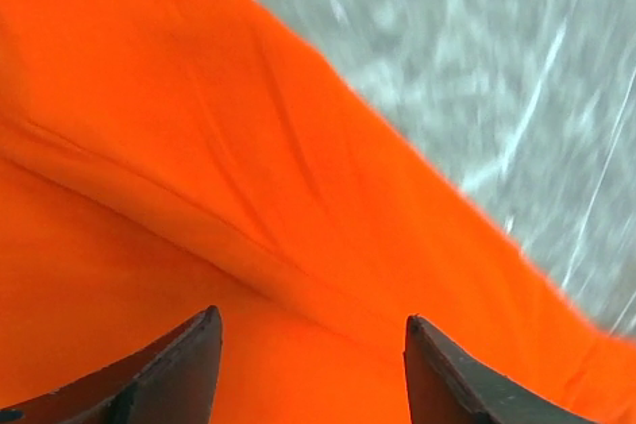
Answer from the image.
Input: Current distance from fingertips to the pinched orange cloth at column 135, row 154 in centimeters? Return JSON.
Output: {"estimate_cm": 10}
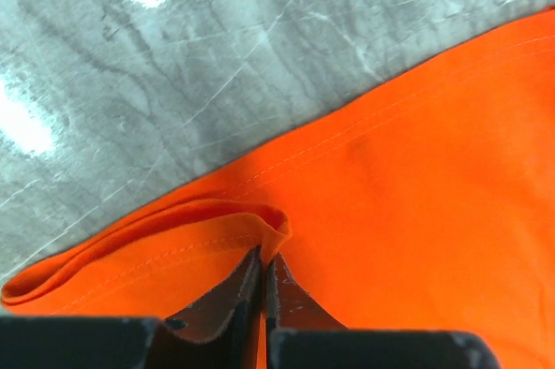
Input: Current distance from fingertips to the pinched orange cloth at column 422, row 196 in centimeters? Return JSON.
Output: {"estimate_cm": 10}
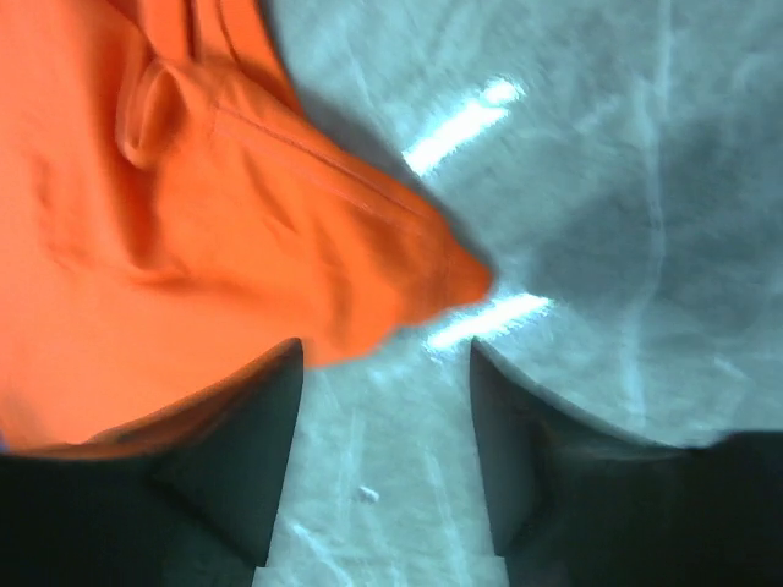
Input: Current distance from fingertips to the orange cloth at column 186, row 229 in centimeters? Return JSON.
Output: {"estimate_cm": 13}
